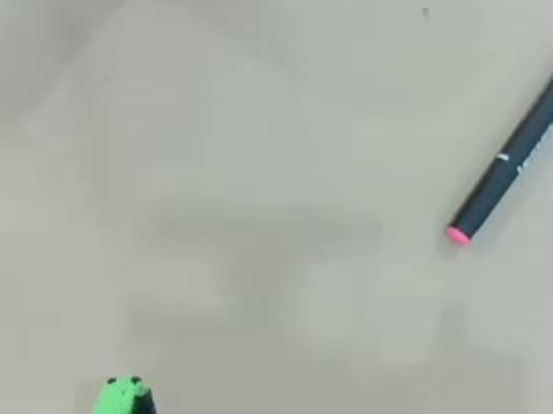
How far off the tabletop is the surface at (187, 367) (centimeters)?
0.0 cm
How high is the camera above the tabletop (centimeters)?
24.8 cm
